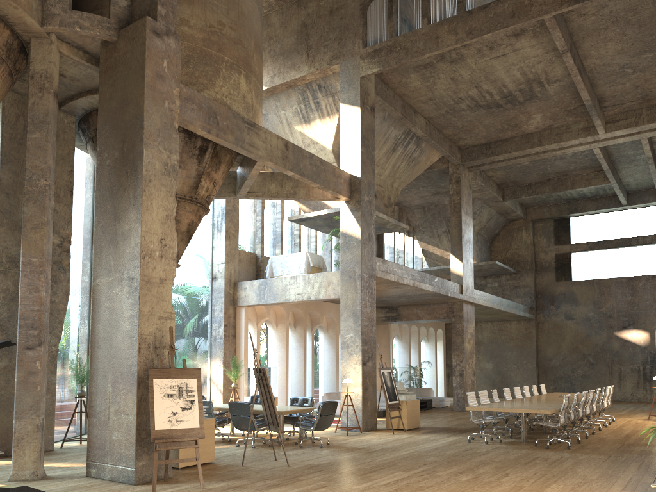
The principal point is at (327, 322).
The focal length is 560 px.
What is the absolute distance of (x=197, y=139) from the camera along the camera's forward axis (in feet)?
35.5

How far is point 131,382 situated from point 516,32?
38.6ft

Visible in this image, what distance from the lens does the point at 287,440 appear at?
11.9 meters

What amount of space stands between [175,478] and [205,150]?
639 cm

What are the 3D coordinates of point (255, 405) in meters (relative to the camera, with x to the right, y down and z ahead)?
(-1.61, 1.86, 12.59)

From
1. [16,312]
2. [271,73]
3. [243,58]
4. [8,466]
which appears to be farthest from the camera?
[271,73]

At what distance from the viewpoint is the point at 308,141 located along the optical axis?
1652 cm

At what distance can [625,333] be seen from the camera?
25345 mm

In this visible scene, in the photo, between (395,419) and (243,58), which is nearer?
(243,58)

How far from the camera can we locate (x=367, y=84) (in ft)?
47.1

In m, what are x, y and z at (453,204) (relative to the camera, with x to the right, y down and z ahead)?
(4.53, -4.22, 20.25)

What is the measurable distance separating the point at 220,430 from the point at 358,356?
366 cm

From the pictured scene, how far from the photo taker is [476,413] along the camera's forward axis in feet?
38.8

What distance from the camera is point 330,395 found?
18.2 metres

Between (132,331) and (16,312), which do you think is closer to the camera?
(132,331)

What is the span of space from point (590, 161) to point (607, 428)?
11.8 metres

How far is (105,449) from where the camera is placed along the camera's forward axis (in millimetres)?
7799

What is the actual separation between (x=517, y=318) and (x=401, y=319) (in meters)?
8.28

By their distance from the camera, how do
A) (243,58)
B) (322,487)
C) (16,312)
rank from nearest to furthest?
(322,487) < (16,312) < (243,58)

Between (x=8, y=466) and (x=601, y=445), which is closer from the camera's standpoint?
(x=8, y=466)

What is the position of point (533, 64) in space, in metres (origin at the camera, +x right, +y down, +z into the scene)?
(5.33, -6.67, 14.57)

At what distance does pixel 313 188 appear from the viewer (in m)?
13.9

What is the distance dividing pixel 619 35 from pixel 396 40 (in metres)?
5.26
